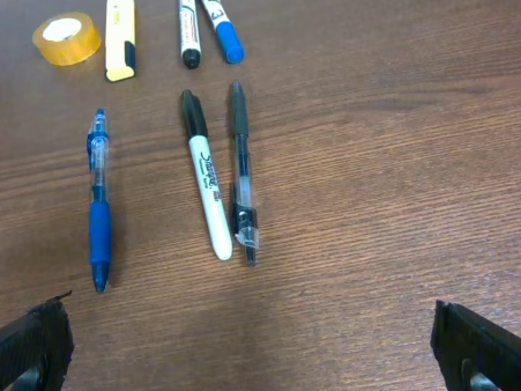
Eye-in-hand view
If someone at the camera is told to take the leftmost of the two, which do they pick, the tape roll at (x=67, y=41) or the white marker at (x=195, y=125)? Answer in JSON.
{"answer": "the tape roll"}
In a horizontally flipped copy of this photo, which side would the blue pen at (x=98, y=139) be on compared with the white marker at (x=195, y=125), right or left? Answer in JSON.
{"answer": "right"}
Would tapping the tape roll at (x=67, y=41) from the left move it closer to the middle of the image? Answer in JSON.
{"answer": "yes"}
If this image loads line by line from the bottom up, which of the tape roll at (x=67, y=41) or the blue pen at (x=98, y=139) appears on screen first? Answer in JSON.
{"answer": "the blue pen"}
